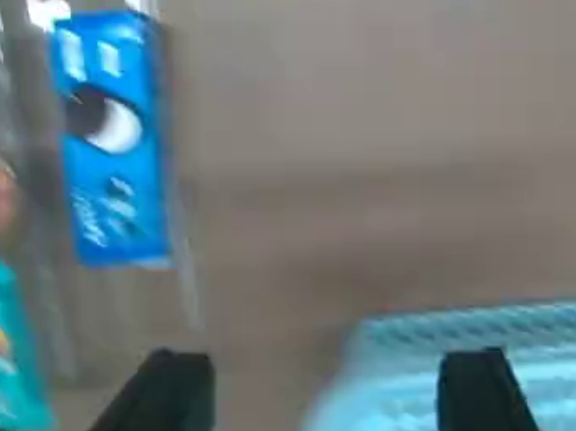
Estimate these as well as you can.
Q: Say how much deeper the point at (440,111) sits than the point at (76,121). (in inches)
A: Compared with the point at (76,121), the point at (440,111) is farther from the lens by 2.7 inches.
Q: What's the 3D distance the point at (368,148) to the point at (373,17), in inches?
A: The real-world distance between the point at (368,148) and the point at (373,17) is approximately 4.3 inches.
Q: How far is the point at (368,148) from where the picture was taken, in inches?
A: The camera is separated from the point at (368,148) by 21.4 inches.
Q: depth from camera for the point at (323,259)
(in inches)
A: From the lens, the point at (323,259) is about 22.4 inches away.
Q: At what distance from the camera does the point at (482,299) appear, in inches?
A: The z-distance from the camera to the point at (482,299) is 22.5 inches.
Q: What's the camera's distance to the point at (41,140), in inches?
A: The camera is separated from the point at (41,140) by 21.8 inches.
